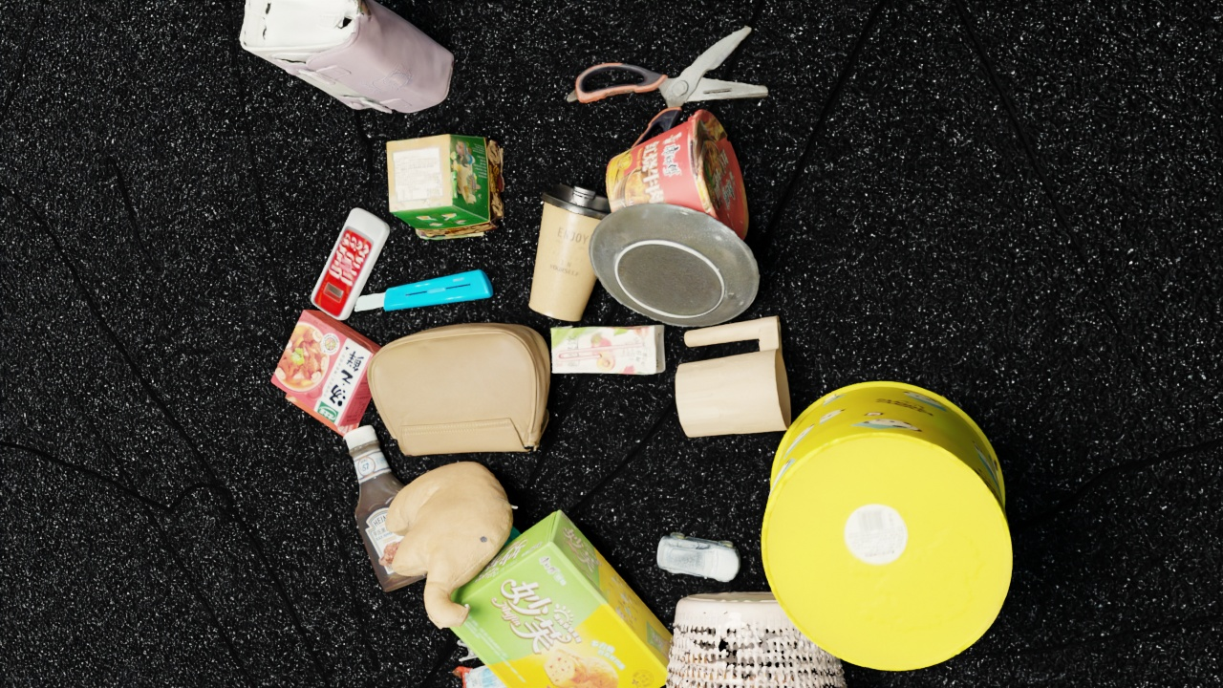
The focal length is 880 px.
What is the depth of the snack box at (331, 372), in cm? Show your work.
Edge pixels: (349, 326), (306, 413)
Physical size across the line of sight: about 11.8 cm
Apparent size = sqrt((349 - 306)^2 + (413 - 326)^2) = 97 px
Depth = focal length * physical size / apparent size = 880 * 11.8 / 97 = 107.1 cm
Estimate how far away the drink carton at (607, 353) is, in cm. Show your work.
Edge pixels: (550, 352), (664, 349)
Physical size across the line of sight: about 12.5 cm
Apparent size = sqrt((664 - 550)^2 + (352 - 349)^2) = 114 px
Depth = focal length * physical size / apparent size = 880 * 12.5 / 114 = 96.5 cm
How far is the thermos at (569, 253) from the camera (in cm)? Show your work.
Edge pixels: (578, 186), (559, 320)
Physical size across the line of sight: about 14.7 cm
Apparent size = sqrt((578 - 559)^2 + (320 - 186)^2) = 135 px
Depth = focal length * physical size / apparent size = 880 * 14.7 / 135 = 95.8 cm
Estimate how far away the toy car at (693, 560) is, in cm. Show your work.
Edge pixels: (657, 550), (740, 564)
Physical size across the line of sight: about 9.1 cm
Apparent size = sqrt((740 - 657)^2 + (564 - 550)^2) = 84 px
Depth = focal length * physical size / apparent size = 880 * 9.1 / 84 = 95.3 cm
